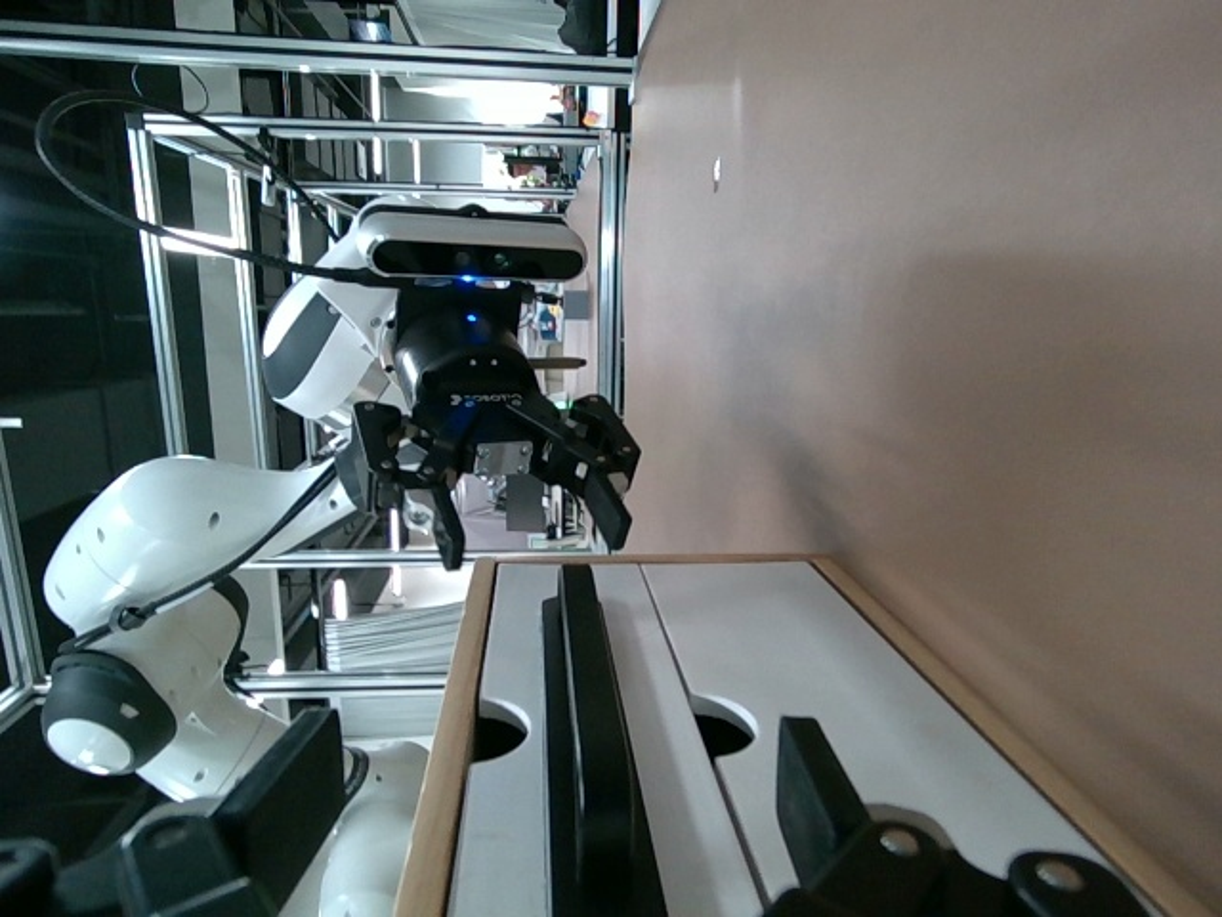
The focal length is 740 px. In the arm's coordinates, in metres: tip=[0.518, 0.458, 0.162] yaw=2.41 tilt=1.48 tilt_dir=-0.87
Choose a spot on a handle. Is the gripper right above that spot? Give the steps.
Handle: at (594, 747)
Spot straight below the gripper: right of the picture
Gap right in the picture ≈ -0.036 m
Gap up in the picture ≈ -0.017 m
Picture right, in the arm's axes = (cos(yaw), sin(yaw)) = (cos(2.41), sin(2.41)) = (-0.744, 0.668)
Picture up, in the arm's axes = (-sin(yaw), cos(yaw)) = (-0.668, -0.744)
Move = gap right × picture right + gap up × picture up = -0.036 × (-0.744, 0.668) + (-0.017) × (-0.668, -0.744) = (0.038, -0.011) m
New position = tip + move = (0.518, 0.458) + (0.038, -0.011) = (0.556, 0.447) m
Distance to move = √(0.038² + (-0.011)²) = 0.040 m
Lined up (within 0.02 m)? 0.040 ≥ 0.02, so no
